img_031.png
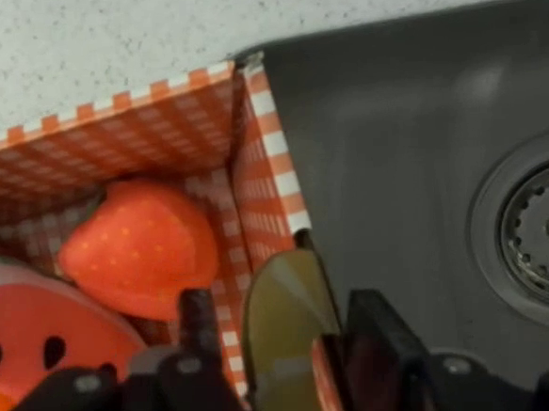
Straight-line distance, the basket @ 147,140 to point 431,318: 13.4 cm.
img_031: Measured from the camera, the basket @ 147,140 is 20.5 cm away.
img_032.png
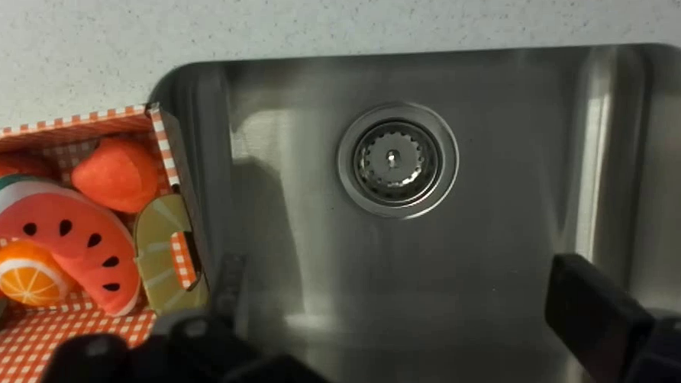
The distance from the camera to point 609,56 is 50.0 cm.
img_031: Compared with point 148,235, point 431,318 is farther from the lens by 5.2 cm.
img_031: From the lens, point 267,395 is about 15.1 cm away.
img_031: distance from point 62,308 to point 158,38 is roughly 11.9 cm
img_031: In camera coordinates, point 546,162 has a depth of 26.8 cm.
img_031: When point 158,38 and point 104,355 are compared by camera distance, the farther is point 158,38.
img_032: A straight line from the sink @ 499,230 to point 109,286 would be 36.6 cm long.
